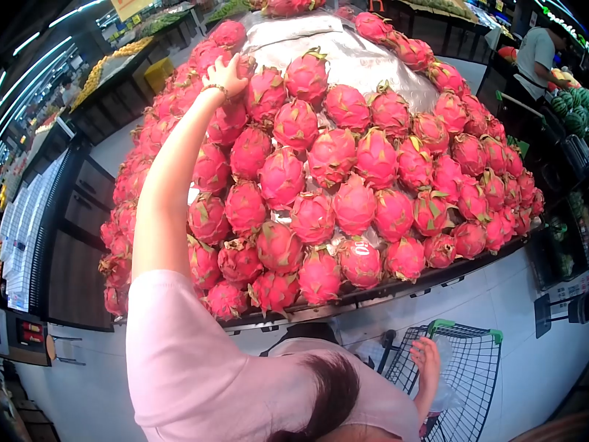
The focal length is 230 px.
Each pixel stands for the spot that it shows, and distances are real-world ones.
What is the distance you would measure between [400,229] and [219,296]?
406 millimetres

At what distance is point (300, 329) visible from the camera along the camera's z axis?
1.991 ft

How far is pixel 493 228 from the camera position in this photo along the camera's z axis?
0.401 meters

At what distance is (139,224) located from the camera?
22.1 centimetres

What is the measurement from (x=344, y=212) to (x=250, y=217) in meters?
0.181

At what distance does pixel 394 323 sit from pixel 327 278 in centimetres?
103.2

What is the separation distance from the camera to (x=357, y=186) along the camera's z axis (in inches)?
16.76

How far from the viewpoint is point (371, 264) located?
0.437m

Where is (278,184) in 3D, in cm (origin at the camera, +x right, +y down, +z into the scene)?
(-3.0, -6.7, 41.7)

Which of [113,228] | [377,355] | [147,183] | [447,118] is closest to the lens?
[147,183]

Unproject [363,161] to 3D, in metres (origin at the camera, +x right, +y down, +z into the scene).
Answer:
(0.135, -0.117, 0.423)

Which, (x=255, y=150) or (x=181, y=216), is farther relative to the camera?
(x=255, y=150)

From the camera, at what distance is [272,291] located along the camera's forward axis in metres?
0.447

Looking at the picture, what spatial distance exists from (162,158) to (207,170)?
0.176 meters

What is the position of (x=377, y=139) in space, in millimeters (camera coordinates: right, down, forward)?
(163, -162, 405)

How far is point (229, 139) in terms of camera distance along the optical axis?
449 millimetres

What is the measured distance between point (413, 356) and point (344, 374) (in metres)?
0.390

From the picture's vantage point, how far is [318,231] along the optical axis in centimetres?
42.8

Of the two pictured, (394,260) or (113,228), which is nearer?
(394,260)

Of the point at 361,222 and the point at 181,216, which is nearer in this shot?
the point at 181,216

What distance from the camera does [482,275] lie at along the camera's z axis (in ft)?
3.702

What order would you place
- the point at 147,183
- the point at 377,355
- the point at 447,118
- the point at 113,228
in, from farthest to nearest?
the point at 377,355
the point at 113,228
the point at 447,118
the point at 147,183

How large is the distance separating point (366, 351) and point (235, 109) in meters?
1.326
